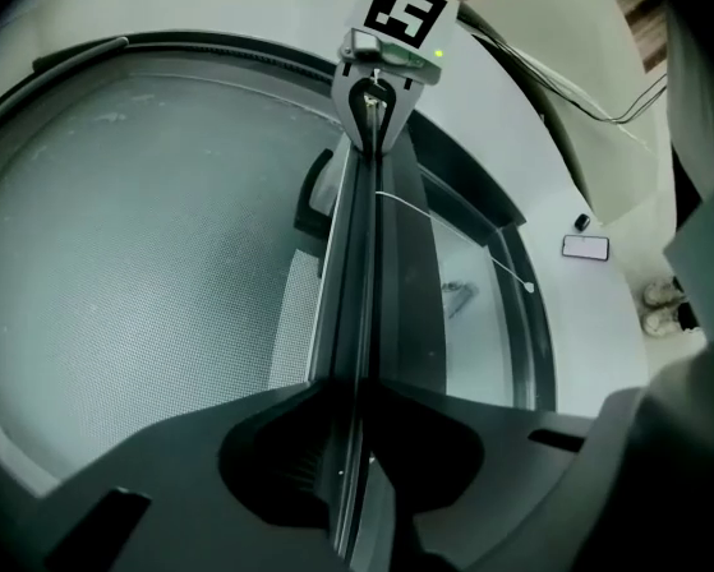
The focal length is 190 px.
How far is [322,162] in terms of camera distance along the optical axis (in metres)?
0.220

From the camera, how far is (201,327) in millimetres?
137

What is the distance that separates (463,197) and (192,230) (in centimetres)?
73.1

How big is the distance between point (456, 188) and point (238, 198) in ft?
2.082

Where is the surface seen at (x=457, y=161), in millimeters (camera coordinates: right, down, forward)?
(303, -370, 488)

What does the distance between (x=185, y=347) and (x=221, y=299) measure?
2.12 inches

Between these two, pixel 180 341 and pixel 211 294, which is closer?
pixel 180 341

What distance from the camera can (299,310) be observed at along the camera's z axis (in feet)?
0.605

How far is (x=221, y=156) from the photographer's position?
199 millimetres

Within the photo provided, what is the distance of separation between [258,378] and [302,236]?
0.159 metres

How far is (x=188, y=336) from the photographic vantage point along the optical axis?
0.129 m

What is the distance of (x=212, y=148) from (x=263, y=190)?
0.369 ft

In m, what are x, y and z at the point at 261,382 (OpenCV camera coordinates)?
(-0.084, 0.086, 0.148)

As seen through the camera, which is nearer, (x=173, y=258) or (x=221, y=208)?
(x=173, y=258)

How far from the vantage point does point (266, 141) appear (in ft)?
0.808

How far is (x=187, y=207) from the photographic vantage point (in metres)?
0.159

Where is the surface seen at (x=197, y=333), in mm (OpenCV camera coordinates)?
(-138, 41, 133)

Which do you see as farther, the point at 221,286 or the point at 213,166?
the point at 213,166

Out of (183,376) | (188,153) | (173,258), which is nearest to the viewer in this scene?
(183,376)

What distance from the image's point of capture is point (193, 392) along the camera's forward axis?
0.380ft

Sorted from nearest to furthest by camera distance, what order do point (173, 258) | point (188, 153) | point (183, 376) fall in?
point (183, 376)
point (173, 258)
point (188, 153)

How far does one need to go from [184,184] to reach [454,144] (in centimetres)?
62.2

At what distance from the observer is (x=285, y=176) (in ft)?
0.782
